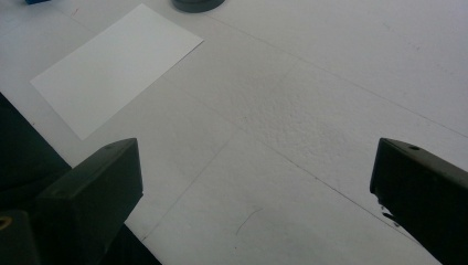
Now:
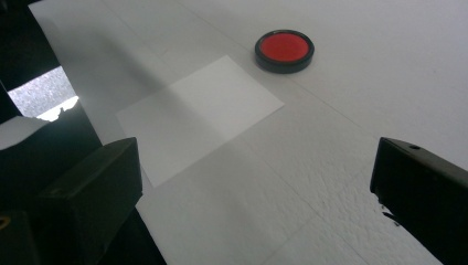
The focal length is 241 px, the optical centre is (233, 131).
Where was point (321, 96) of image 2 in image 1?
[238, 26]
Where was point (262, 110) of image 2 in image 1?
[182, 49]
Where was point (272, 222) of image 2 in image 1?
[199, 144]
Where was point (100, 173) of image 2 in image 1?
on the gripper
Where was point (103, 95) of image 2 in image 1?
[11, 65]
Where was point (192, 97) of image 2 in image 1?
[111, 50]
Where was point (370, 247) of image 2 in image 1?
[287, 145]
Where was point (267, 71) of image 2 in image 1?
[184, 12]
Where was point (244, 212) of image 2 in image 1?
[173, 142]
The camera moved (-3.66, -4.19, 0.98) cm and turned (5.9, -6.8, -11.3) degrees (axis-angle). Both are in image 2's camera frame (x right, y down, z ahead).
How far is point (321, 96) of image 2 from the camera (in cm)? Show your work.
Same point in image 1: (238, 26)
Lens distortion: small
Corrected for the turn = (238, 26) rotated by (-5.9, 6.8, 11.3) degrees = (284, 59)
Parallax in x = 284 - 321 = -37 px
Pixels from centre = 284 - 233 = 51 px
Depth = (focal length × move right - pixels from centre × move ahead) / parallax = (241 × (-3.66) - 51 × 0.98) / (-37) = (-882.06 - 49.98) / (-37) = -932.04 / (-37) = 25.2 cm
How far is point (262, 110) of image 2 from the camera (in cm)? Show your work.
Same point in image 1: (182, 49)
Lens distortion: small
Corrected for the turn = (182, 49) rotated by (-5.9, 6.8, 11.3) degrees = (226, 71)
Parallax in y = 71 - 110 = -39 px
Pixels from centre = 71 - 131 = -60 px
Depth = (focal length × move down - pixels from centre × move ahead) / parallax = (241 × (-4.19) - (-60) × 0.98) / (-39) = (-1009.79 - (-58.8)) / (-39) = -950.99 / (-39) = 24.4 cm
